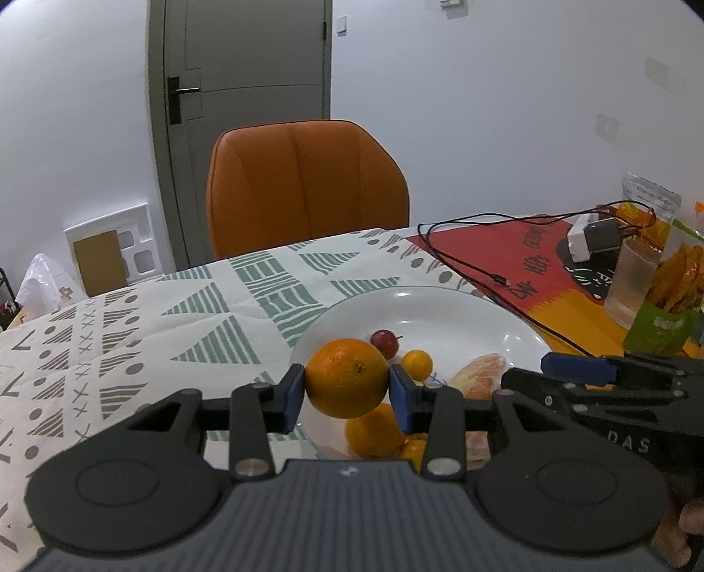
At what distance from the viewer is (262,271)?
1.271ft

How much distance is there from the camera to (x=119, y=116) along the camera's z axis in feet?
3.306

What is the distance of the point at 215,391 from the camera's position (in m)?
0.229

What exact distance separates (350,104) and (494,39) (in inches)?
32.84

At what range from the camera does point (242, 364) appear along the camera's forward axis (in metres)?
0.255

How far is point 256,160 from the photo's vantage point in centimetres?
59.7

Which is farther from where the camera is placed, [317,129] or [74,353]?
[317,129]

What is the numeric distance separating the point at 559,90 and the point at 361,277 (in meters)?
0.687

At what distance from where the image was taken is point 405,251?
0.412 m

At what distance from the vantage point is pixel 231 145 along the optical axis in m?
0.564

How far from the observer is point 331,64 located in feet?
4.404

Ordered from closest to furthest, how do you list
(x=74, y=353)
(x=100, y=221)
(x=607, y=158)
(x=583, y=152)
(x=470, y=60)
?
(x=74, y=353)
(x=607, y=158)
(x=583, y=152)
(x=470, y=60)
(x=100, y=221)

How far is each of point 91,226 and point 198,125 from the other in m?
0.683

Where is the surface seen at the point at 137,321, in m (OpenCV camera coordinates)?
(-0.225, 0.030, 0.296)

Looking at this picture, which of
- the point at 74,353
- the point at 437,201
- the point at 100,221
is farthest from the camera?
the point at 100,221

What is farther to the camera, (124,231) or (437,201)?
(124,231)

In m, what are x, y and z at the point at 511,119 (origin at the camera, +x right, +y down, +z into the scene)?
(0.430, -0.460, 0.700)

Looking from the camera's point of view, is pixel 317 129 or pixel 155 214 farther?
pixel 155 214

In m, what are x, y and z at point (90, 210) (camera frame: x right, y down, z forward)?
(-1.192, -0.384, 1.124)

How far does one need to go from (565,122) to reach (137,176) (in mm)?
1601

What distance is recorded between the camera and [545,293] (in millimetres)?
374

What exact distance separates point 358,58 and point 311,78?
0.300 meters

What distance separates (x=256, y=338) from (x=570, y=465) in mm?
265
